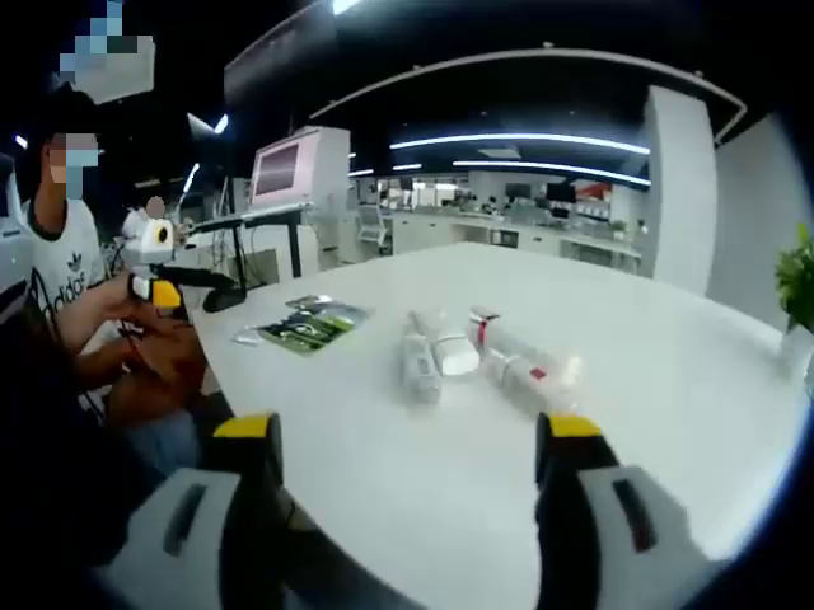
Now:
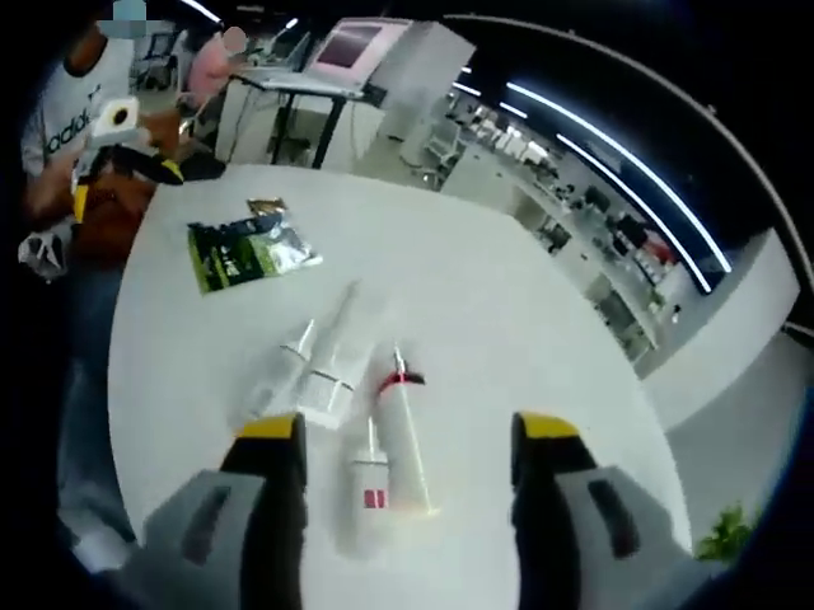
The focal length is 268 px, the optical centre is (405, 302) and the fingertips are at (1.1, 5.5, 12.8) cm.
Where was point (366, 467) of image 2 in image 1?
[514, 364]
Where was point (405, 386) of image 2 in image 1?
[492, 322]
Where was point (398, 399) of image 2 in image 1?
[497, 328]
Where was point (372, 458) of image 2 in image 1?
[512, 358]
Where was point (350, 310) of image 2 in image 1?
[423, 320]
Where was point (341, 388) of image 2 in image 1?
[462, 339]
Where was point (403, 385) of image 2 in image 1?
[491, 322]
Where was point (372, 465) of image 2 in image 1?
[516, 362]
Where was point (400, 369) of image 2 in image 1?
[482, 318]
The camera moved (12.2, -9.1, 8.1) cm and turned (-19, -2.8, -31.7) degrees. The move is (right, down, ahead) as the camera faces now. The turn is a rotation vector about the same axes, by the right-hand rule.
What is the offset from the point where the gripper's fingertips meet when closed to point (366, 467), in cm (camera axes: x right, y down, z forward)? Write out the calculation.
In image 1: (514, 364)
Lens distortion: too large to triangulate
Depth ≈ 17.0 cm
Right of the camera ≈ -2.8 cm
Down from the camera ≈ 12.2 cm
Offset = (right, down, depth) - fingertips = (-2.8, 12.2, 17.0) - (1.1, 5.5, 12.8) = (-3.9, 6.7, 4.2) cm
If I closed now, would that point be between the fingertips? no
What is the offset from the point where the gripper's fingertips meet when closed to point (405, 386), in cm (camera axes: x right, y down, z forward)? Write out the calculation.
In image 1: (492, 322)
Lens distortion: small
Without the rotation = (492, 322) rotated by (19, 2.8, 31.7) degrees = (506, 284)
Shift in y = 284 - 386 = -102 px
Pixels from centre = 284 - 302 = -18 px
Depth = (focal length · move down - pixels from centre · move ahead) / shift = (268 · (-9.1) - (-18) · 8.1) / (-102) = (-2438.8 - (-145.8)) / (-102) = -2293 / (-102) = 22.5 cm
Right of the camera ≈ 0.0 cm
Down from the camera ≈ 7.4 cm
Offset = (right, down, depth) - fingertips = (0.0, 7.4, 22.5) - (1.1, 5.5, 12.8) = (-1.1, 1.9, 9.7) cm
If I closed now, would that point be between the fingertips? no
